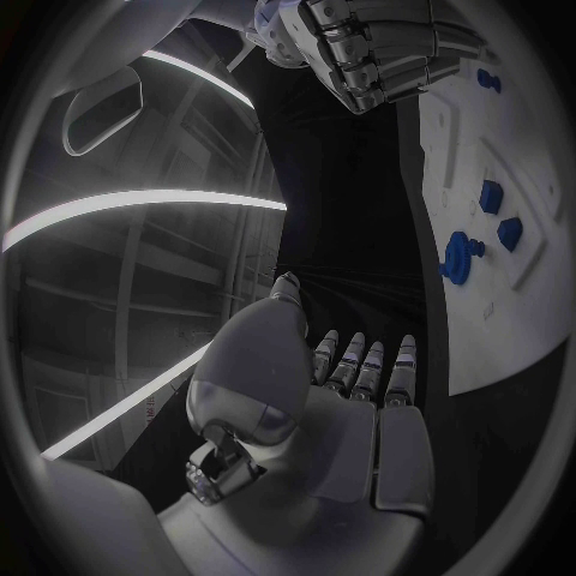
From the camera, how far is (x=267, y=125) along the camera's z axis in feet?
4.09

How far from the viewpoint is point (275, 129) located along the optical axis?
1241mm

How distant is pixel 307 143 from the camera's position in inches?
47.32

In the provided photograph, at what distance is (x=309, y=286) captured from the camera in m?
1.46

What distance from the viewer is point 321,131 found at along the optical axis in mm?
1077
